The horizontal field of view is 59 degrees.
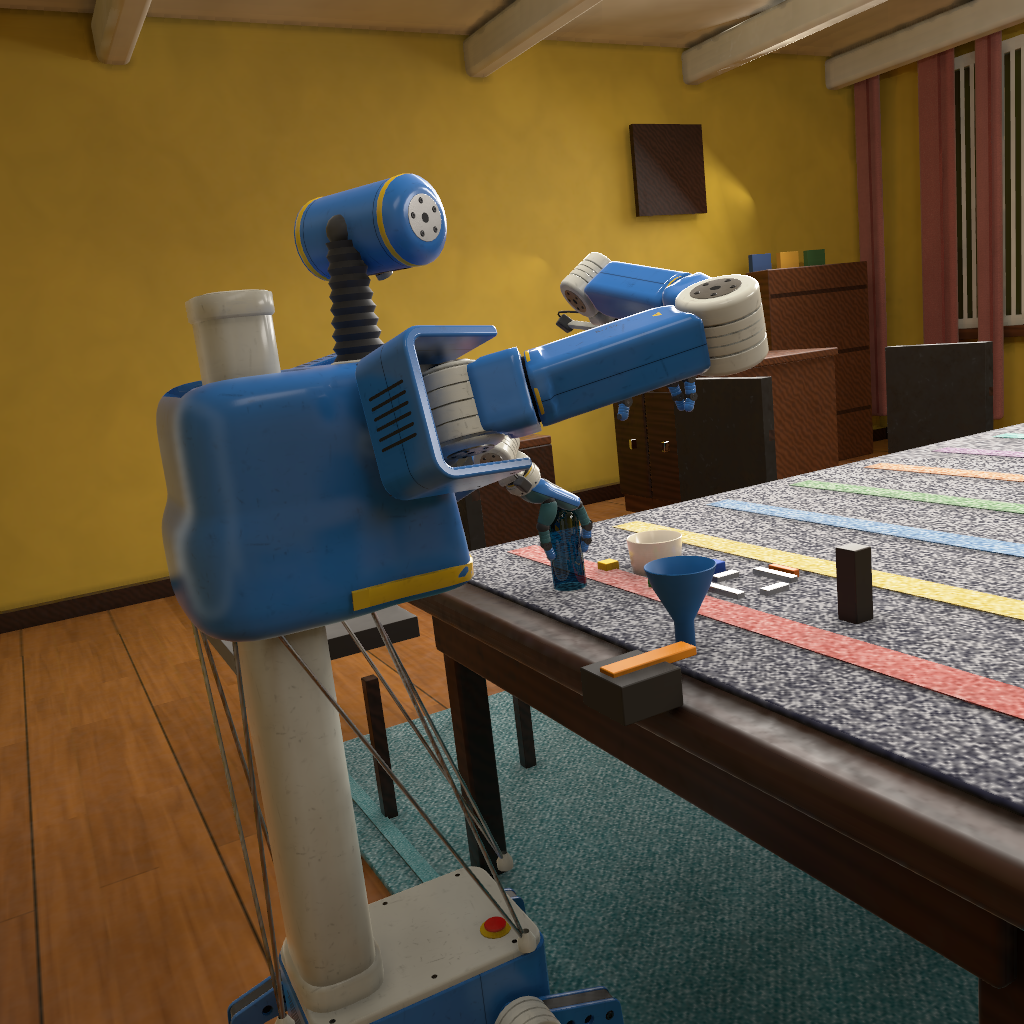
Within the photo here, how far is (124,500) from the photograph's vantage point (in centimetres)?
493.7

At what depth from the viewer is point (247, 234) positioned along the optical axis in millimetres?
5083

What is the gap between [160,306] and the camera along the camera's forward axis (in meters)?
4.910

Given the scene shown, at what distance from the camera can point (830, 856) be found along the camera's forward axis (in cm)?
100.8

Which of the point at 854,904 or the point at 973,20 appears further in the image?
the point at 973,20

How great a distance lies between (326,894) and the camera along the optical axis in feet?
3.986

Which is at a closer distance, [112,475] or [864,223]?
[112,475]

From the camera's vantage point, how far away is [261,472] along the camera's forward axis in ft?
3.388

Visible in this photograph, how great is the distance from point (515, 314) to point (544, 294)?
260 mm

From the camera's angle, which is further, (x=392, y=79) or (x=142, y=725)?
(x=392, y=79)

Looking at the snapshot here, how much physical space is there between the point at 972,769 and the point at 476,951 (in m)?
0.773

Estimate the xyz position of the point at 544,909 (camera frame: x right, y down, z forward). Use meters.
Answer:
(0.069, 0.838, 1.918)

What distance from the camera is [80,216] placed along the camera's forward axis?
467.8 centimetres

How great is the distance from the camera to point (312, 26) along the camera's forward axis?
16.800 ft

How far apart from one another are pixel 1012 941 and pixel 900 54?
276.32 inches

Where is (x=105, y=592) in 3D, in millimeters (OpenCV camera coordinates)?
(-2171, 430, 4861)

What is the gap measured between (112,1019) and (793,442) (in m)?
4.902

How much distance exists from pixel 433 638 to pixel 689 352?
9.582ft

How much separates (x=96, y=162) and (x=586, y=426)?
3341 millimetres

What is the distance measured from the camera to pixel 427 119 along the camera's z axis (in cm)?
550.6

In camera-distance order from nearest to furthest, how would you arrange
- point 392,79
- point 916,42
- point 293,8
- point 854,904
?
point 854,904 → point 293,8 → point 392,79 → point 916,42

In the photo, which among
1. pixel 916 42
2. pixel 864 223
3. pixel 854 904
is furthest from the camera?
pixel 864 223

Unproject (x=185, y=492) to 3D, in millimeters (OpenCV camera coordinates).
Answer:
(-378, -23, 1055)
